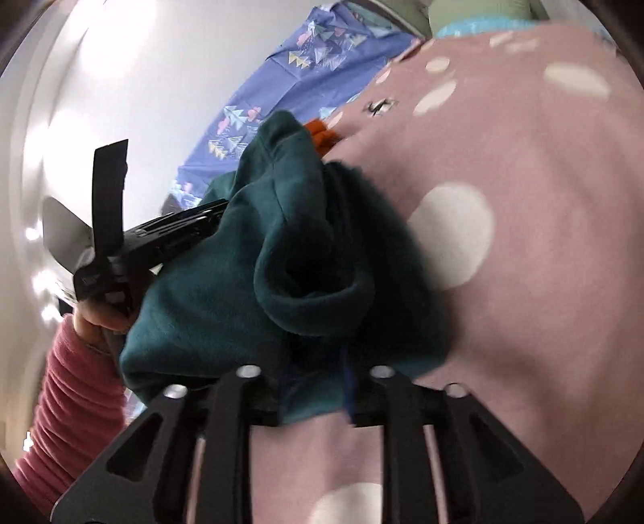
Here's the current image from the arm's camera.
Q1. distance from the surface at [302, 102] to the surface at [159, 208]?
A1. ~110.7 centimeters

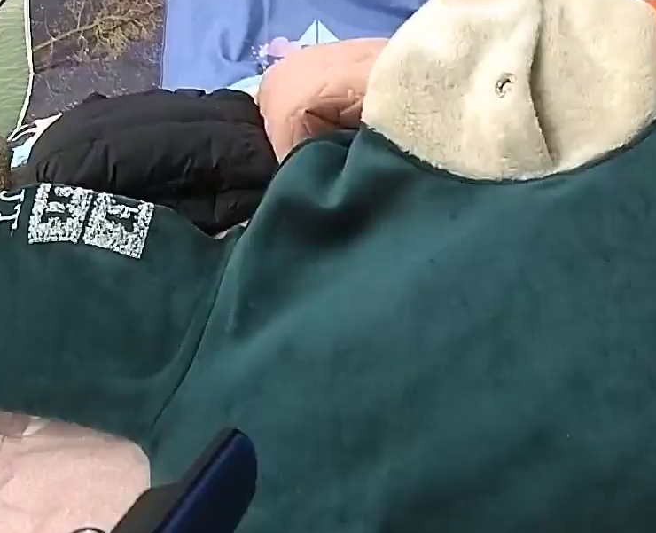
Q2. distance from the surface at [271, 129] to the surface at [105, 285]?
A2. ~18.1 centimeters

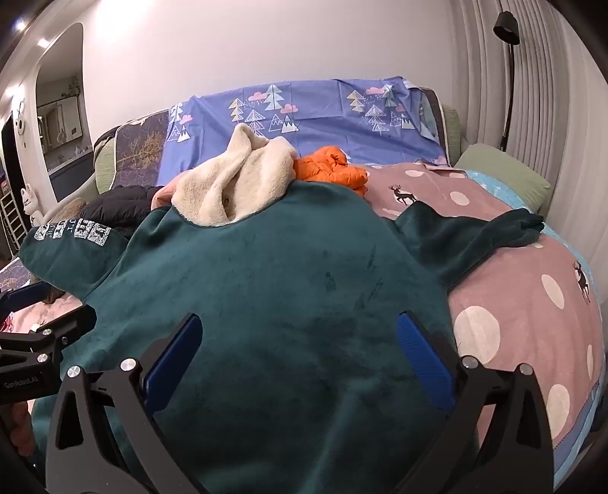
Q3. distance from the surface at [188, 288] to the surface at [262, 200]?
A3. ~17.2 centimeters

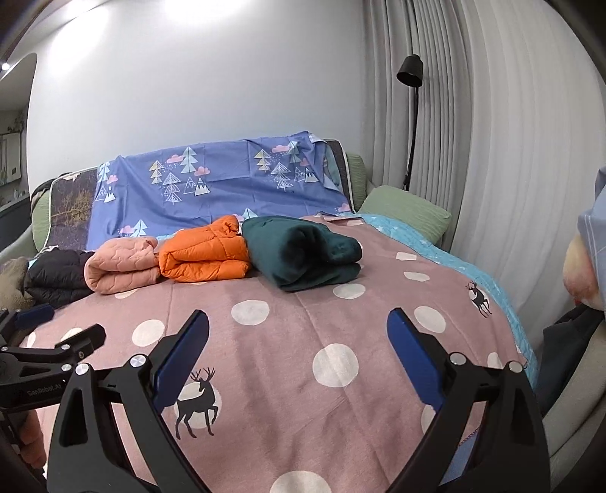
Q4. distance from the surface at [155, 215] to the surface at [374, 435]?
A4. ~120.5 centimeters

